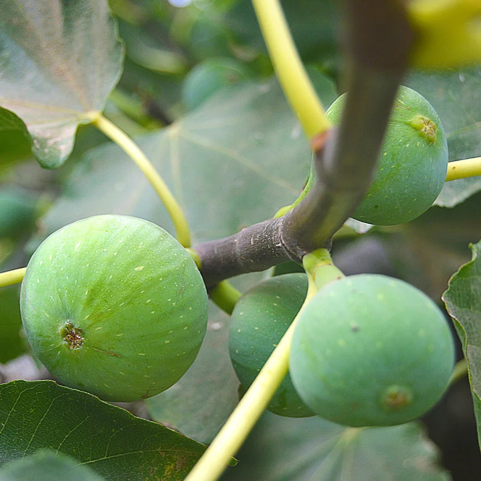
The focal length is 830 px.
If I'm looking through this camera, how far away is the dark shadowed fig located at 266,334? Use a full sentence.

Relative to the camera, the dark shadowed fig located at 266,334 sits at a depth of 7.7 inches.

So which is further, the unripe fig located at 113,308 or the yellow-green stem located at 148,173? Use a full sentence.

From the camera's viewpoint, the farther of the unripe fig located at 113,308 and the yellow-green stem located at 148,173 is the yellow-green stem.

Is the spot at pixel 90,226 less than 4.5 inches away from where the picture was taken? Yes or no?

no

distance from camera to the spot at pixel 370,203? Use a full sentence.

Looking through the camera, the spot at pixel 370,203 is about 7.3 inches away.

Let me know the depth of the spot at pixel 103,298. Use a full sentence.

Relative to the camera, the spot at pixel 103,298 sits at a depth of 7.2 inches.

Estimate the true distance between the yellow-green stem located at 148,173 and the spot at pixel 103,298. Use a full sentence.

Taking depth into account, the yellow-green stem located at 148,173 and the spot at pixel 103,298 are 2.6 inches apart.

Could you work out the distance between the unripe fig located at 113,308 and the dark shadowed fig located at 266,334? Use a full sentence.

The actual distance between the unripe fig located at 113,308 and the dark shadowed fig located at 266,334 is close to 1.5 inches.

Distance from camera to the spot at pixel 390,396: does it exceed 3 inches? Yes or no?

yes

